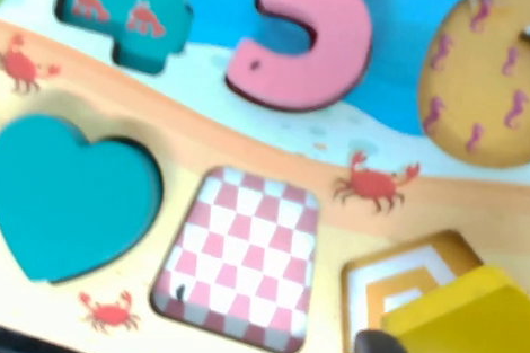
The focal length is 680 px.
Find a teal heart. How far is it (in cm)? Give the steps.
Pixel: (74, 202)
Edges: (46, 115), (105, 263)
Apparent span = √((105 − 46)² + (263 − 115)²) = 159 px
Real span ≈ 2.2 cm
Distance = focal length × real span ÷ apparent span = 680 × 2.2 ÷ 159 = 9.4 cm
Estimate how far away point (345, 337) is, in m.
0.098
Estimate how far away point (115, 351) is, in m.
0.100
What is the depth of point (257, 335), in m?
0.100
